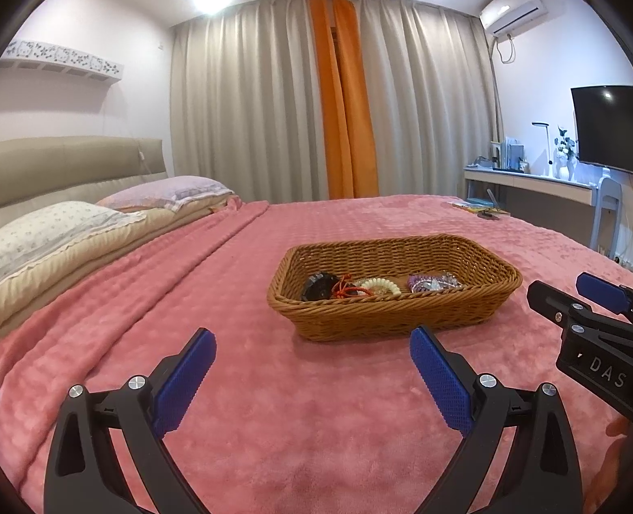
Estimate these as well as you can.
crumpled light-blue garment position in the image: No crumpled light-blue garment visible
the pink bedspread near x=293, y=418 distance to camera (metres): 0.16
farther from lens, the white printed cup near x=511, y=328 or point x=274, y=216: Not found
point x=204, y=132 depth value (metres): 1.85
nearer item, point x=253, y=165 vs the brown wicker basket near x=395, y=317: brown wicker basket near x=395, y=317
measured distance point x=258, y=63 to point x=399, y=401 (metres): 2.35
